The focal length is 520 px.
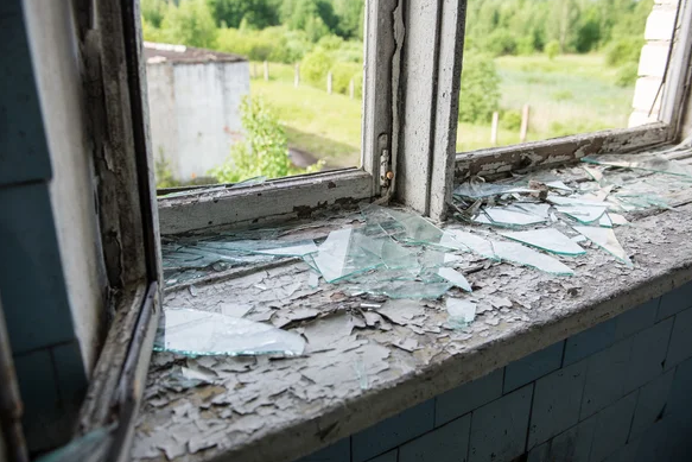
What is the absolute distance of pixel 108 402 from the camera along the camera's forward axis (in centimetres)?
56

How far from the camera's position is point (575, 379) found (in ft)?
3.42

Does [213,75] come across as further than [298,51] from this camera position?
Yes

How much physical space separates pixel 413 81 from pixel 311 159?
3271 millimetres

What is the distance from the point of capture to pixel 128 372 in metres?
0.60

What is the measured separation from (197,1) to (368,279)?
2012 millimetres

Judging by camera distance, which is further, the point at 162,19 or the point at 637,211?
the point at 162,19

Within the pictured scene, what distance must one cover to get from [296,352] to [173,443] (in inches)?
8.6

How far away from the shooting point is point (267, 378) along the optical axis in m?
0.70

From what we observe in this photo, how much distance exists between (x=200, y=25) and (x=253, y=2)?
92cm

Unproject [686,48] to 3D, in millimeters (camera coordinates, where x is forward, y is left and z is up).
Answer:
(1788, -1177, 632)

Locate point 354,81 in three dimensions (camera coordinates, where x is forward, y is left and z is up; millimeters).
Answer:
(2044, -33, 592)

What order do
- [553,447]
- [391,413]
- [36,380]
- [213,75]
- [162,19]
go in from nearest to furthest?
1. [36,380]
2. [391,413]
3. [553,447]
4. [162,19]
5. [213,75]

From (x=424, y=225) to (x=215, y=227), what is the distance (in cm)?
47

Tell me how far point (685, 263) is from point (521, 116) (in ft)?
18.6

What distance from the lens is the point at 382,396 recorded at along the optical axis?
2.26 feet

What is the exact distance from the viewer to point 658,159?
1.71m

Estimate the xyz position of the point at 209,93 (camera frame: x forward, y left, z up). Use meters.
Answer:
(5.95, 1.57, 1.59)

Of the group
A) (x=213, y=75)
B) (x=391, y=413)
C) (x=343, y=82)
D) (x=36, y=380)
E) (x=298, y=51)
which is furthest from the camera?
(x=213, y=75)

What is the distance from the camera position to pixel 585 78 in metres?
6.73

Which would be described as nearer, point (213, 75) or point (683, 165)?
point (683, 165)

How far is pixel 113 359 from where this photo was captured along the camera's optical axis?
0.62 meters

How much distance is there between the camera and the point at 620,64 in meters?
6.15
